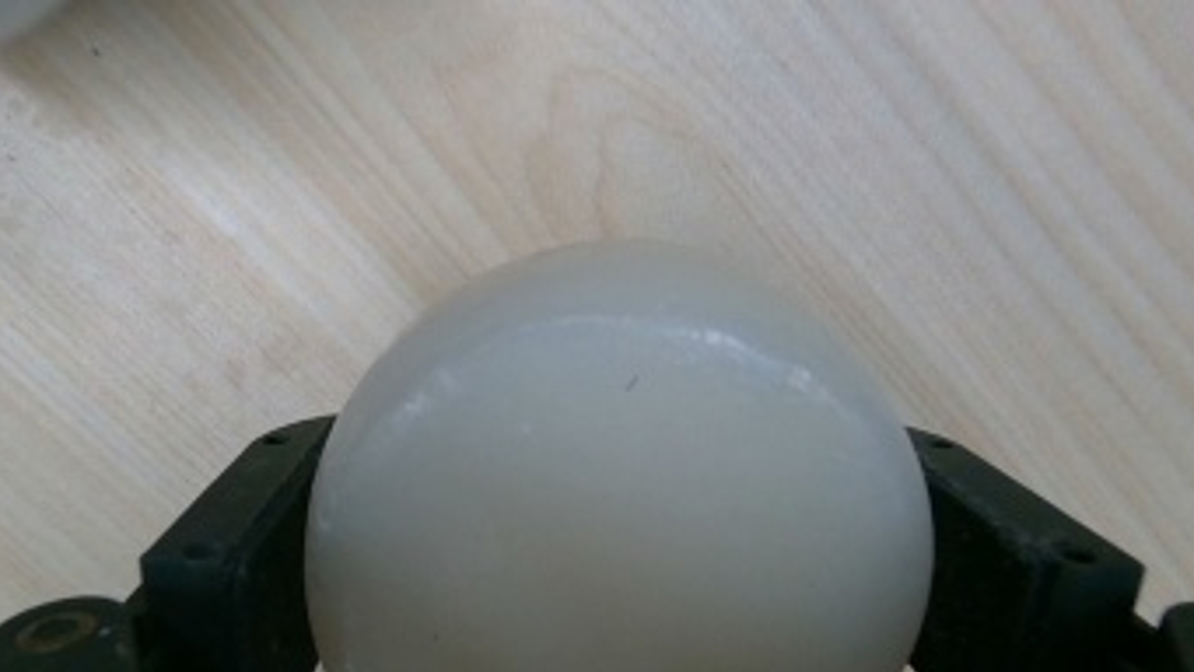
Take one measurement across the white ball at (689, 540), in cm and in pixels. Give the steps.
True span: about 6.2 cm
Edge pixels: (309, 540), (929, 540)
Apparent span = 929 - 309 = 620 px
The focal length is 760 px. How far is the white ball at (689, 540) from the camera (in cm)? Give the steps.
Depth = focal length * true span / apparent span = 760 * 6.2 / 620 = 7.6 cm
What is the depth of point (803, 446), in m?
0.070
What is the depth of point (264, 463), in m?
0.085
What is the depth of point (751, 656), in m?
0.075
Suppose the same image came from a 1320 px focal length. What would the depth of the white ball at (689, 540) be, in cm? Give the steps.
Depth = focal length * true span / apparent span = 1320 * 6.2 / 620 = 13.2 cm
